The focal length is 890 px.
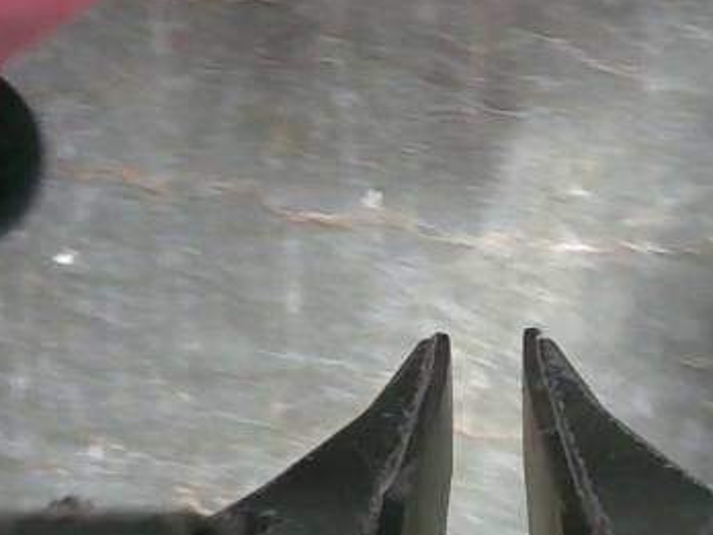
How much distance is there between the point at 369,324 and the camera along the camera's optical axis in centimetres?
23.2

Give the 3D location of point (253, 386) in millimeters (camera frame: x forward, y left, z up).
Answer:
(251, 27, -33)

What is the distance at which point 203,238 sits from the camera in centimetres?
25.7

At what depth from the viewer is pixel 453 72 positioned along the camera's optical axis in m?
0.22

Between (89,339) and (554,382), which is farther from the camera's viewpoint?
(89,339)

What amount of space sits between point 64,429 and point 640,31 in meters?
0.20

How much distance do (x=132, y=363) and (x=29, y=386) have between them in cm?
4.2

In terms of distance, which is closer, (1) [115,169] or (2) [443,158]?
(2) [443,158]

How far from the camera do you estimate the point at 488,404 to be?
218 mm

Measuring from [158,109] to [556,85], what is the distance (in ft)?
0.38

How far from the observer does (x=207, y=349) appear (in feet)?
0.85

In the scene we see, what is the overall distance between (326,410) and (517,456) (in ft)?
0.18

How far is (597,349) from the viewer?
203mm

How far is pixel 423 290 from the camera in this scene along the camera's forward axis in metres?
0.23

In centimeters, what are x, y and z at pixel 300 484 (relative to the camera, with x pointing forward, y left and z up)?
(8.8, 0.5, -2.1)

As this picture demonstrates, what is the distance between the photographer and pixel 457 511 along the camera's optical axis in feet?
0.73

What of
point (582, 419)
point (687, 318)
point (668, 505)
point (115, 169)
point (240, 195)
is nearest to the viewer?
point (668, 505)

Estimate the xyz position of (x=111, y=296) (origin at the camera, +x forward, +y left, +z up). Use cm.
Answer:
(27.4, 7.0, -0.8)

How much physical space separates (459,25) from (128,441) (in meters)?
0.15

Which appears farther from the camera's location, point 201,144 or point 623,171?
point 201,144

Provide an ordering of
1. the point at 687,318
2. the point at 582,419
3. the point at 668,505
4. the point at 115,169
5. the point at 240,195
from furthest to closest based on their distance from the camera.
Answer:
1. the point at 115,169
2. the point at 240,195
3. the point at 687,318
4. the point at 582,419
5. the point at 668,505

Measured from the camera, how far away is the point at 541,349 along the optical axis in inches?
5.28

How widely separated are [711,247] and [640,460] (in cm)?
11.3
